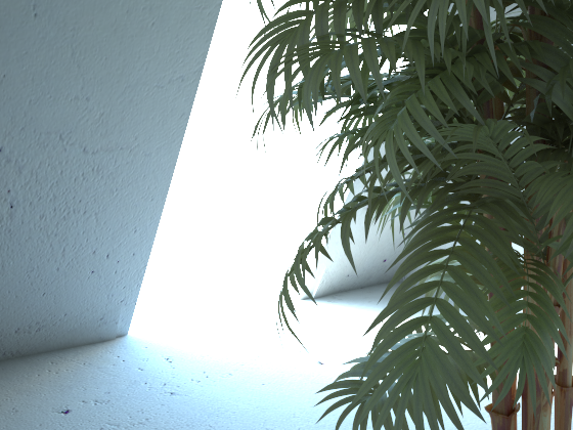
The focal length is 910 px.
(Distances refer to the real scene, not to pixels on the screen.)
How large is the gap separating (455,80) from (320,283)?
7.48 feet

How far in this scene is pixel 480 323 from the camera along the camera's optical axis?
1023 mm

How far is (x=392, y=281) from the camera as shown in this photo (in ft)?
3.67

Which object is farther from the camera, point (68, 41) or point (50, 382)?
point (50, 382)

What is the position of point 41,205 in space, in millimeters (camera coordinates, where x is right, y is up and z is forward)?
(-645, 26, 2395)

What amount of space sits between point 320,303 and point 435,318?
2.27 meters

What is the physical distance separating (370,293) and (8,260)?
1419mm

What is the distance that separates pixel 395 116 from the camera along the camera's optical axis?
109 cm

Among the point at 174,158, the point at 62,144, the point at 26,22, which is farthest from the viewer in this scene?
the point at 174,158

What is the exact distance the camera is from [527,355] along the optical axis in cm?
108

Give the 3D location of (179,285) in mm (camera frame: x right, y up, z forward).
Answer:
(-398, -259, 3406)

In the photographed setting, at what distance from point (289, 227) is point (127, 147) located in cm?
109

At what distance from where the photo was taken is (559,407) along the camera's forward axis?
131 cm

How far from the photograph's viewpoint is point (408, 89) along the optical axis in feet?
3.63

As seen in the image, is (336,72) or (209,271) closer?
(336,72)

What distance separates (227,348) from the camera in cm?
287

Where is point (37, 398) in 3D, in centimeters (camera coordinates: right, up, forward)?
(-68, -50, 253)

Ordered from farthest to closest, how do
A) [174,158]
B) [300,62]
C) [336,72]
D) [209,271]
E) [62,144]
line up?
[209,271] > [174,158] > [62,144] > [300,62] > [336,72]

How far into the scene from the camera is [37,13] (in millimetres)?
1947

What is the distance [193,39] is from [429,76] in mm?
1109

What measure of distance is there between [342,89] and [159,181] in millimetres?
1209

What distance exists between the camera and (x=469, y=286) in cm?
107

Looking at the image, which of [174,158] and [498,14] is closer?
[498,14]
